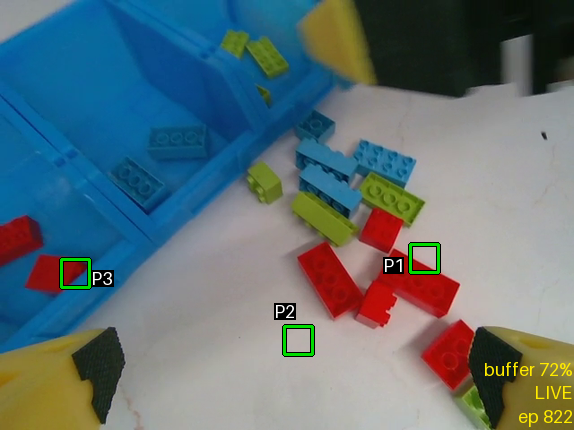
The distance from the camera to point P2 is 31 centimeters.
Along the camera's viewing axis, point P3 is 31 centimeters out.
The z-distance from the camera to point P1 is 34 centimeters.
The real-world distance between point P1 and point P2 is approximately 14 centimeters.
